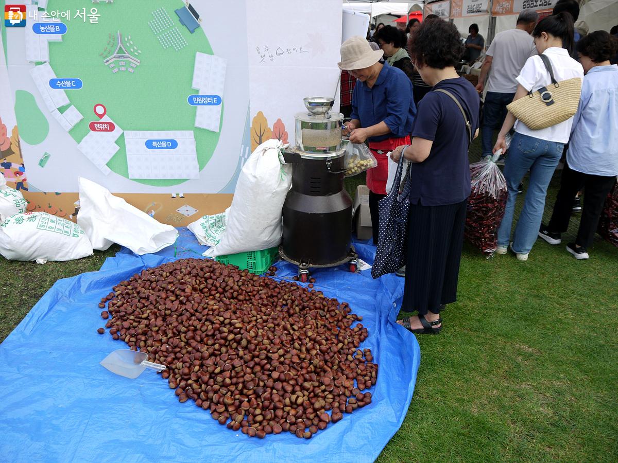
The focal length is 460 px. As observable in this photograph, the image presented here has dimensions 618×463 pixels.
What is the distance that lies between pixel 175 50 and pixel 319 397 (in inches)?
124

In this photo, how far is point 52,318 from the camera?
10.1ft

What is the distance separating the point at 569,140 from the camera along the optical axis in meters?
3.94

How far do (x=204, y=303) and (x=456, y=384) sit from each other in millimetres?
1627

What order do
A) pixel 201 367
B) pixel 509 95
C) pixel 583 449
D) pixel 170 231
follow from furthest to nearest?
1. pixel 509 95
2. pixel 170 231
3. pixel 201 367
4. pixel 583 449

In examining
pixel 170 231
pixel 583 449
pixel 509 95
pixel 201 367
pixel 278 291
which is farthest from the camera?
pixel 509 95

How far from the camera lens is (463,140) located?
8.29 feet

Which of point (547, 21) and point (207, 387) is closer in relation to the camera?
point (207, 387)

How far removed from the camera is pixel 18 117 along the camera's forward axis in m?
4.21

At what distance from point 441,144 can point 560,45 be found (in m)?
1.86

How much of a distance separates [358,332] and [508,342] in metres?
0.98

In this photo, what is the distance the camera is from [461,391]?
258 cm

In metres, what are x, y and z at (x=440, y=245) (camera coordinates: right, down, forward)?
(0.78, 0.08, 2.75)

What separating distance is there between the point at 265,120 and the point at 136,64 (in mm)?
1217

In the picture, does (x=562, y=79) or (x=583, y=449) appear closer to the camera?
(x=583, y=449)

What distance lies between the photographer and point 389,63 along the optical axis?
6.12 m

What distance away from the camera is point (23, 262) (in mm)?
3877

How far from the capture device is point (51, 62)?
4.04 metres

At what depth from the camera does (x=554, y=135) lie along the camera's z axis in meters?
3.54

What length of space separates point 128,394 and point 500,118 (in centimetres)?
699

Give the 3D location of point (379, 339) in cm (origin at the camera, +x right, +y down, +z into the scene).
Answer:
(45, 69, 293)

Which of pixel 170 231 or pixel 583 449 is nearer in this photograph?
pixel 583 449

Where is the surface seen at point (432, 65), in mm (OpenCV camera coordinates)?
(666, -897, 2494)
